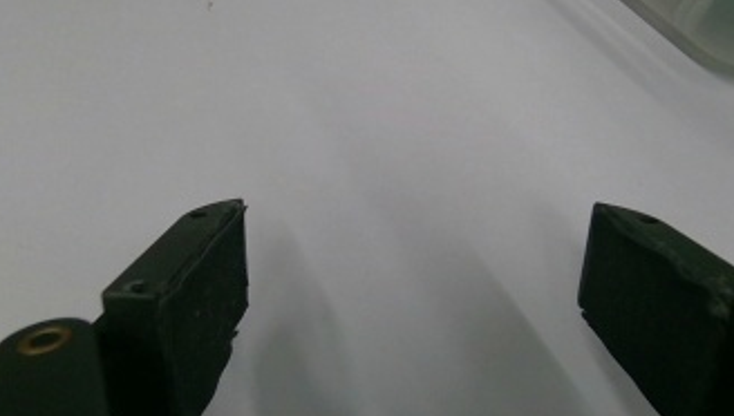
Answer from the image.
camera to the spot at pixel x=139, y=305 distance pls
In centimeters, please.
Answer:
Approximately 6.1 cm.
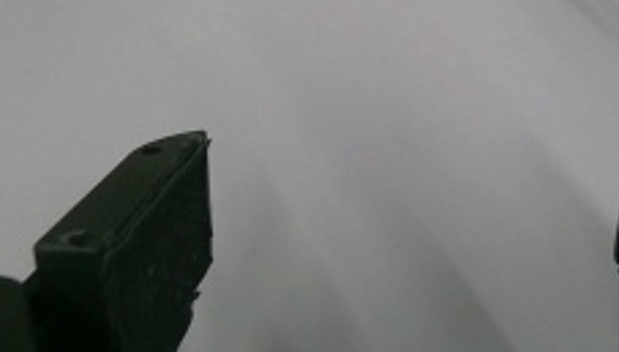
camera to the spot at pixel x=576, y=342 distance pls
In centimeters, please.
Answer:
Approximately 12.4 cm.
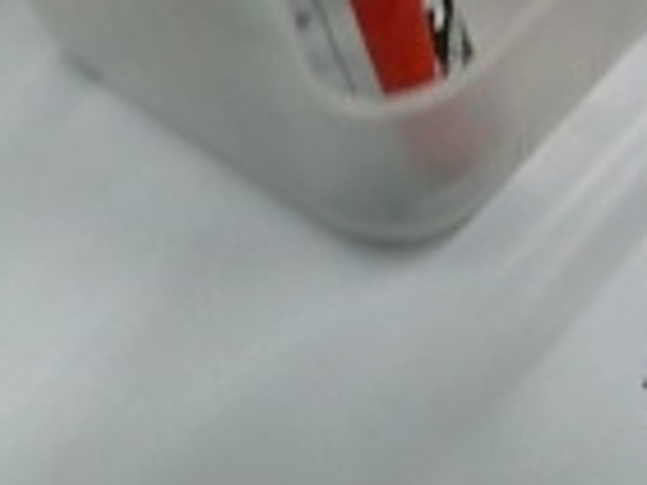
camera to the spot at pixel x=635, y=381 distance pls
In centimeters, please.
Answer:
Approximately 18.2 cm.
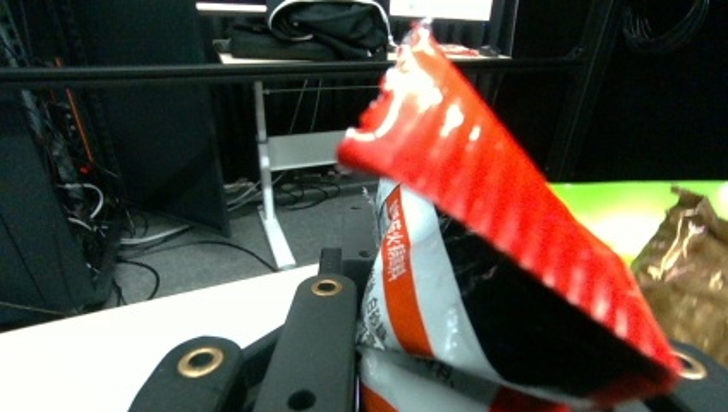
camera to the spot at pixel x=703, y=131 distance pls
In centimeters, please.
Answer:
Approximately 106.3 cm.
